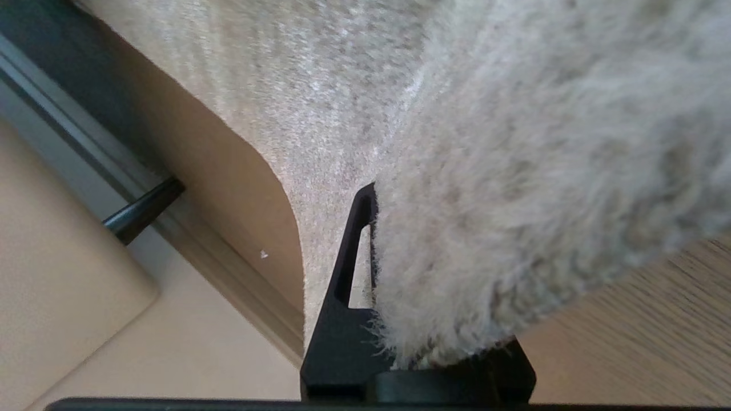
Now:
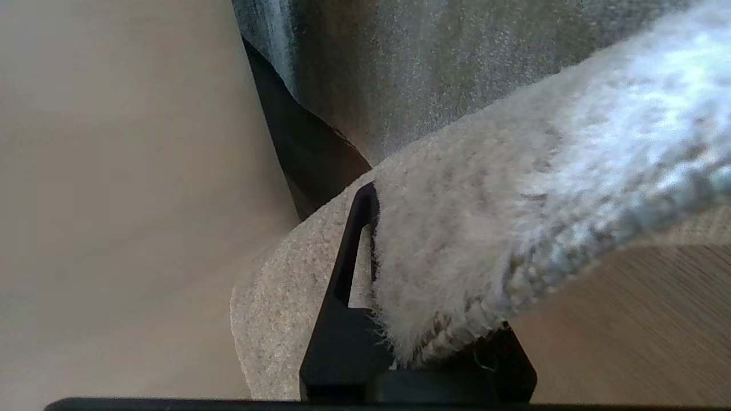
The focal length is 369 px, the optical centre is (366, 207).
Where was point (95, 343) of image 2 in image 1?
out of view
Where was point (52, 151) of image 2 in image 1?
out of view
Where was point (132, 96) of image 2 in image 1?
out of view
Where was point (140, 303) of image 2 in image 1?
out of view
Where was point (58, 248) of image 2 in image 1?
out of view
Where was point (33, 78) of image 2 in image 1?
out of view
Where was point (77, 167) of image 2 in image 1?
out of view
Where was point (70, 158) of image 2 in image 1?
out of view
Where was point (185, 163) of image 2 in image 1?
out of view
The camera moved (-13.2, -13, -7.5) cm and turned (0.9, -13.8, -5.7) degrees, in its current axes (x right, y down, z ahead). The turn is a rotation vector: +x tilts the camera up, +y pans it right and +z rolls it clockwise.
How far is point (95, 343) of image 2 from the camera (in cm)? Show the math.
Match in image 1: out of view, so can't triangulate
Depth by eye ≈ 30.0 cm
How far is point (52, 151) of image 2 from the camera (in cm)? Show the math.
Match in image 1: out of view, so can't triangulate
Depth by eye ≈ 17.3 cm
